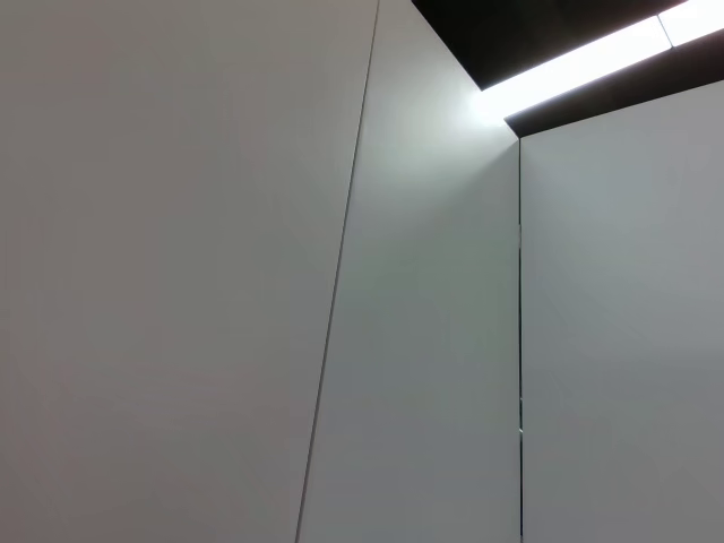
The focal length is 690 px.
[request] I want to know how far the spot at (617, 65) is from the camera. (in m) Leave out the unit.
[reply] 2.33
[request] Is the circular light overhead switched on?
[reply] It is on, but long and straight.
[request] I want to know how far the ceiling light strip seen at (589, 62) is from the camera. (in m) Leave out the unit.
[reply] 2.36
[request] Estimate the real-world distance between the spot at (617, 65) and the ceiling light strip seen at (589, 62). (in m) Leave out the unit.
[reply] 0.09
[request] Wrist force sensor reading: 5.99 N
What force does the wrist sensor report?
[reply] The wrist sensor reports a force of 5.99 N.
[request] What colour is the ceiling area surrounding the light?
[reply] The ceiling area surrounding the light is black.
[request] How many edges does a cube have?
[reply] A cube has twelve edges.
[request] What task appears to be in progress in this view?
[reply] No task is evident.
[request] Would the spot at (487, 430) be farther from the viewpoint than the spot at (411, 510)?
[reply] yes
